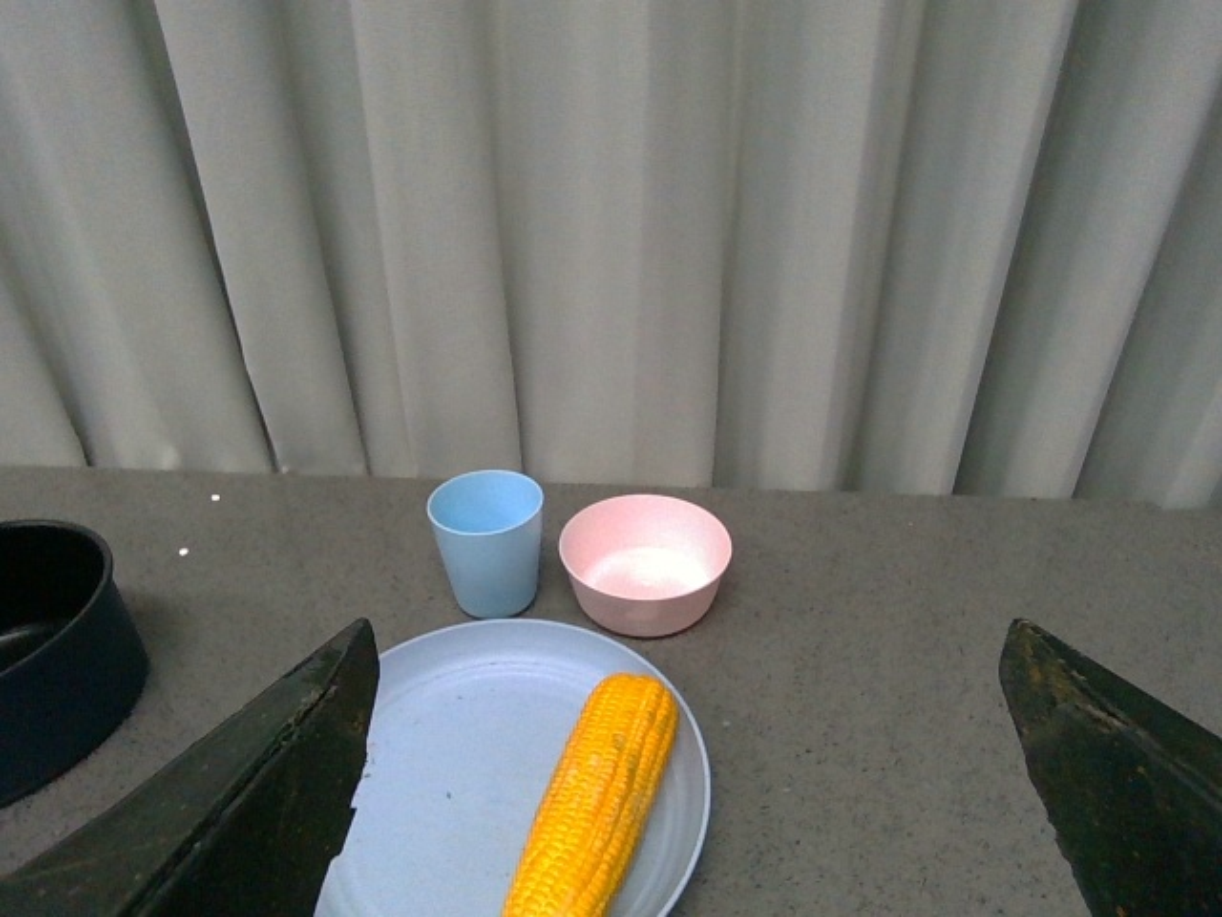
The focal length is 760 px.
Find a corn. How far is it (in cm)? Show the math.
Position in the image: (596, 793)
Edge pixels: (548, 784), (644, 823)
Size in the image = sqrt((644 - 548)^2 + (823 - 784)^2) = 104 px
Real size ≈ 4.9 cm
Depth = focal length * real size / size in the image = 760 * 4.9 / 104 = 35.8 cm
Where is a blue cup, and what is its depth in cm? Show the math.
Position in the image: (484, 541)
Edge pixels: (436, 544), (541, 544)
Size in the image = 541 - 436 = 105 px
Real size ≈ 6.9 cm
Depth = focal length * real size / size in the image = 760 * 6.9 / 105 = 49.9 cm
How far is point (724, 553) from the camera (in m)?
0.53
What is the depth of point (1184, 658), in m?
0.49
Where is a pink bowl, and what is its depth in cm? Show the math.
Position in the image: (646, 560)
Edge pixels: (564, 566), (728, 566)
Size in the image = 728 - 564 = 164 px
Real size ≈ 11.5 cm
Depth = focal length * real size / size in the image = 760 * 11.5 / 164 = 53.3 cm
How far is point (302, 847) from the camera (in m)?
0.08
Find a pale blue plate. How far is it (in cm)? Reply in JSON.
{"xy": [440, 765], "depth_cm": 42.3}
